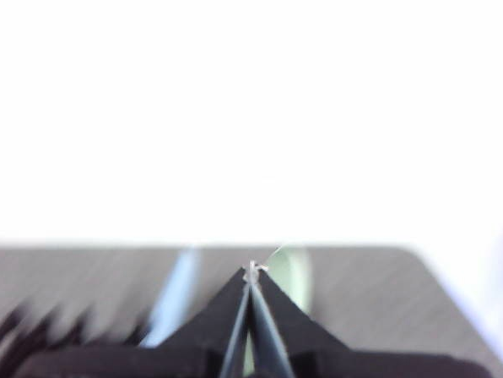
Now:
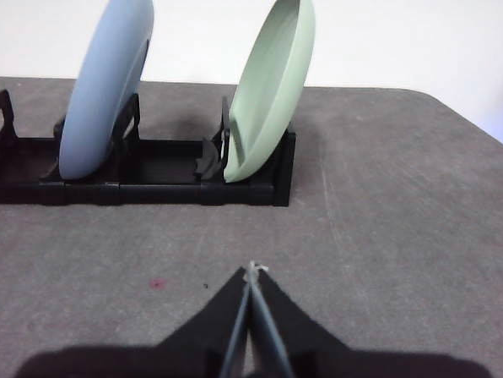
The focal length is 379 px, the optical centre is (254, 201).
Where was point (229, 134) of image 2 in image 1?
hidden
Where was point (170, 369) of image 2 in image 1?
on the gripper
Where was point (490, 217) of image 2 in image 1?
out of view
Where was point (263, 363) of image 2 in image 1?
on the gripper
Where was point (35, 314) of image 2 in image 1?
out of view
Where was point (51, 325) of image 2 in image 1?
out of view
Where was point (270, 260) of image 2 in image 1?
out of view
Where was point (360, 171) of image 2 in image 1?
hidden
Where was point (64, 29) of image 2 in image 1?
[129, 204]
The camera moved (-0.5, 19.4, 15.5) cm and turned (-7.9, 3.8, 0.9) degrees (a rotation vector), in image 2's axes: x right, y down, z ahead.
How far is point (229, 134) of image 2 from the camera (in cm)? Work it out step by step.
In image 1: hidden, so can't triangulate
Depth ≈ 44.2 cm
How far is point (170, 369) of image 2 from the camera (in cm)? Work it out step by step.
In image 1: it moves with the camera, so can't triangulate
Depth ≈ 5.4 cm
